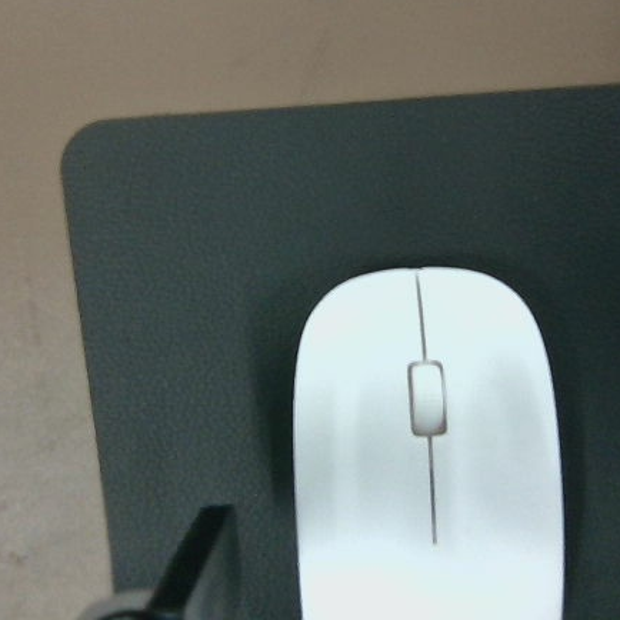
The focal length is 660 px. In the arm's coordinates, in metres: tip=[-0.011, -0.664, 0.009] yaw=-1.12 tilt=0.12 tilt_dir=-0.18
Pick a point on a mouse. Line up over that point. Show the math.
Mouse: pixel (429, 497)
Going straight down, the gripper lands at: (434, 516)
Offset right in the picture: about -0.003 m
Offset up in the picture: about 0.010 m
Picture right, in the arm's axes = (cos(yaw), sin(yaw)) = (cos(-1.12), sin(-1.12)) = (0.436, -0.900)
Picture up, in the arm's axes = (-sin(yaw), cos(yaw)) = (0.900, 0.436)
Move = offset right * picture right + offset up * picture up = -0.003 * (0.436, -0.900) + 0.010 * (0.900, 0.436) = (0.008, 0.007) m
Goal = tip + move = (-0.011, -0.664) + (0.008, 0.007) = (-0.003, -0.657) m
Distance to move = sqrt(0.008^2 + 0.007^2) = 0.011 m
Lined up before moving (within 0.02 m)? 0.011 < 0.02, so yes
